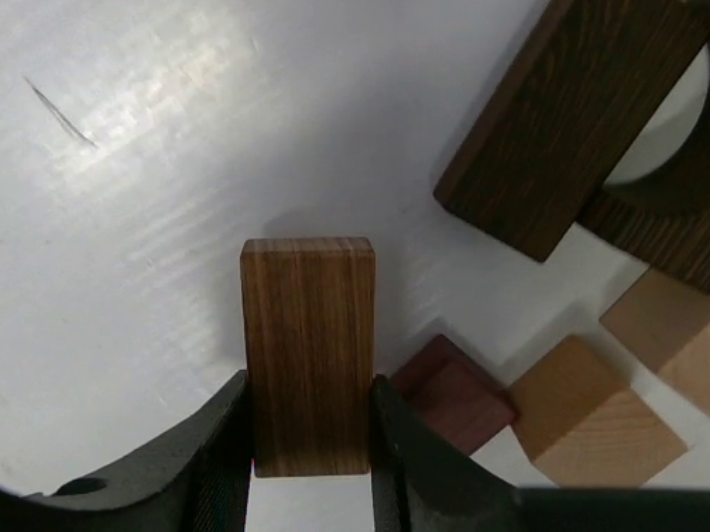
**If the small reddish-dark cube near column 458, row 395 is going to bump into the mid-brown oblong block near column 307, row 353 by moving sideways, it has to move which way in the picture, right or left?**
left

**If someone looked at this image through the back of the sheet, on which side of the small reddish-dark cube near column 458, row 395 would they see the mid-brown oblong block near column 307, row 353, left or right?**
right

